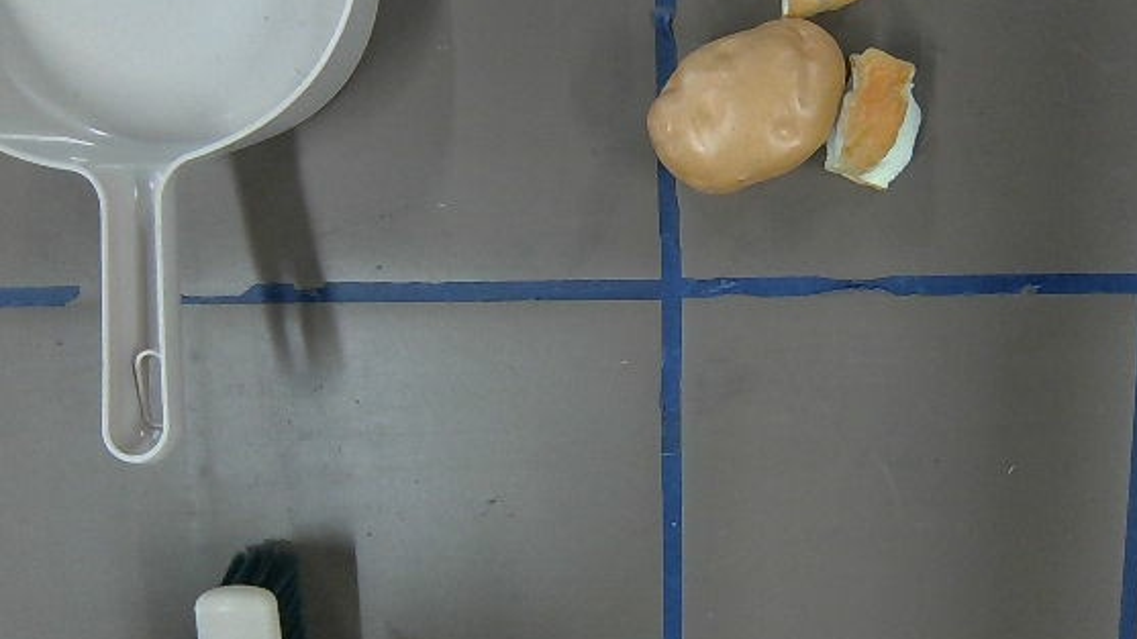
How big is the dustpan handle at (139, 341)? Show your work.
Real span ≈ 12.7 cm
Edges: (133, 169), (144, 462)
Span in pixels = √((144 - 133)² + (462 - 169)²) = 293 px
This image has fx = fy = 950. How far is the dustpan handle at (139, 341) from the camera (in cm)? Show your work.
Distance from the camera = focal length · real span / span in pixels = 950 · 12.7 / 293 = 41.2 cm
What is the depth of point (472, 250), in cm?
47.5
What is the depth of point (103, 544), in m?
0.502
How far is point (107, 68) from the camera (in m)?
0.467
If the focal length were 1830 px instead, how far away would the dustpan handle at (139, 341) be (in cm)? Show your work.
Distance from the camera = focal length · real span / span in pixels = 1830 · 12.7 / 293 = 79.3 cm
